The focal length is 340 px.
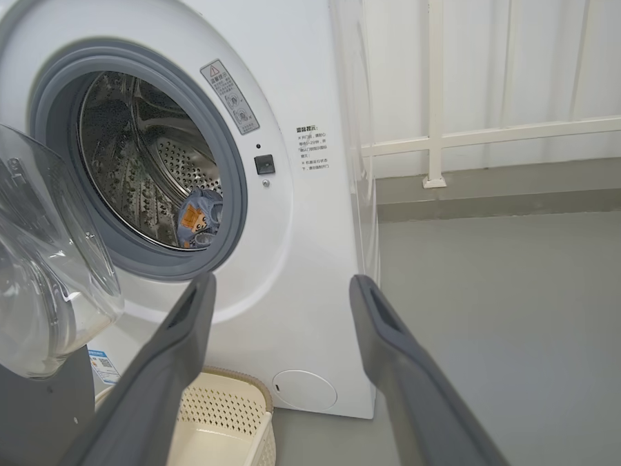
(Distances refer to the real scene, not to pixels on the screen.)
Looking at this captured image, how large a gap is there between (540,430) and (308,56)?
1.982ft

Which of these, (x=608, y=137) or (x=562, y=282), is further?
(x=608, y=137)

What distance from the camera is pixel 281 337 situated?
50.0 centimetres

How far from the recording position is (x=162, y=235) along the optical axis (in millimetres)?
597

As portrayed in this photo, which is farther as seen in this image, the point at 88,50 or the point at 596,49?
the point at 596,49

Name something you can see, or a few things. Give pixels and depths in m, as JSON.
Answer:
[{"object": "white railing", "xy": [521, 129], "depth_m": 1.127}, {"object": "cream basket", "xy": [224, 422], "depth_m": 0.574}]

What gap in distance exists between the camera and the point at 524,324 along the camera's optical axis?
724 mm

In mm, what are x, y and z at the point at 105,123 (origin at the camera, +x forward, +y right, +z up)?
(584, -378, 202)

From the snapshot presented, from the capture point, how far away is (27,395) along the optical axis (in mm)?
260

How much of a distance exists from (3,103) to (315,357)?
56.0 centimetres

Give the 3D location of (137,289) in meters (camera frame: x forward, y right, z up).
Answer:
(0.533, -0.283, -0.094)

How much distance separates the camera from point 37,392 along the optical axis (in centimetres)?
27.4

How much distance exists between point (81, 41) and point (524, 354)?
834 millimetres

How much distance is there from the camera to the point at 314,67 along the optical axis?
319mm

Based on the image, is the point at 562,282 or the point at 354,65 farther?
the point at 562,282

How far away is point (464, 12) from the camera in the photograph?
3.276 feet

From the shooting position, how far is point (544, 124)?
111.1cm

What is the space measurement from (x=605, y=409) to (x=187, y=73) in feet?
2.45
